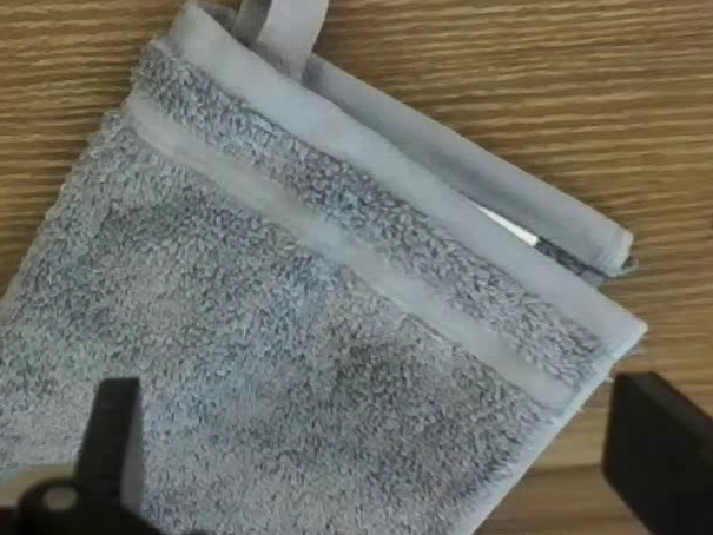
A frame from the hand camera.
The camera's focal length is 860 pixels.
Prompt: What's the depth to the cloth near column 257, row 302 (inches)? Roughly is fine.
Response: 11 in

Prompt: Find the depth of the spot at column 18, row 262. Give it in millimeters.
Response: 275 mm

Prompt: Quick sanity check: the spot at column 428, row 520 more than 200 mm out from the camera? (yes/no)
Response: yes

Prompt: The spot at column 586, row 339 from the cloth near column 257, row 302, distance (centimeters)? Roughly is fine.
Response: 10 cm

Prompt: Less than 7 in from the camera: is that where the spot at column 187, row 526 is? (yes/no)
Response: no

